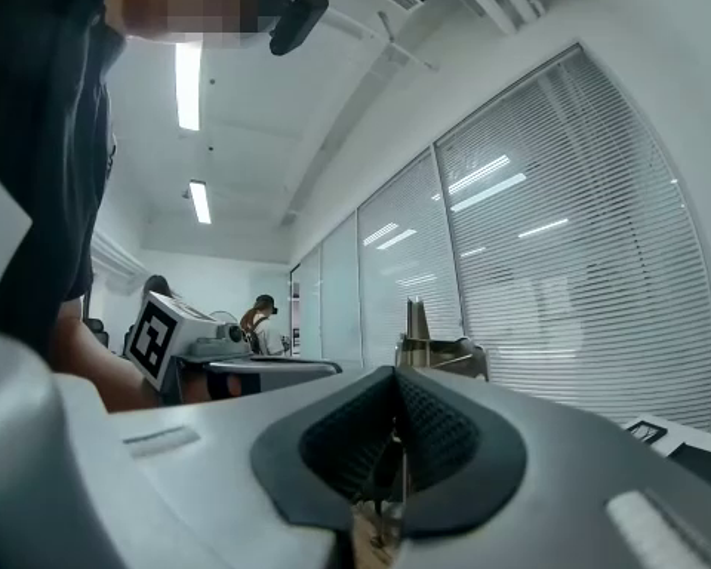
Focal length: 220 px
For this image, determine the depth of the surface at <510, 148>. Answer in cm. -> Approximately 85.6 cm.
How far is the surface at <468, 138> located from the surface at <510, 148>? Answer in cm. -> Approximately 32.6 cm.
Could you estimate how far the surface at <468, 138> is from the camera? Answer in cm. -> Approximately 108.7 cm.
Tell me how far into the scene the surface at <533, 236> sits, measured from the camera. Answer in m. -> Approximately 0.800 m.
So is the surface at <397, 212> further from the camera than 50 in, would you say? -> Yes.
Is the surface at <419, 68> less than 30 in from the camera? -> No.
